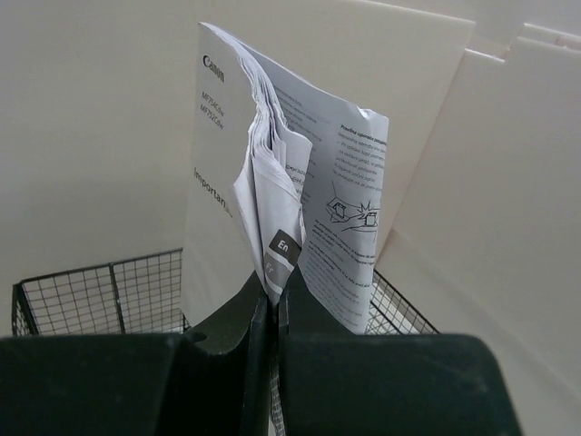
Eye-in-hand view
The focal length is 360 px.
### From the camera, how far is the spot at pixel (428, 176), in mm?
roughly 682 mm

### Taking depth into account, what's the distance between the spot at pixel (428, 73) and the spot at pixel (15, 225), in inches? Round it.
roughly 24 in

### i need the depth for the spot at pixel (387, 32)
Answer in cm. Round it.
roughly 50 cm

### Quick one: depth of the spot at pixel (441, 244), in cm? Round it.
roughly 67 cm

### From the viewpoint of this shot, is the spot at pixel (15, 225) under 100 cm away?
yes

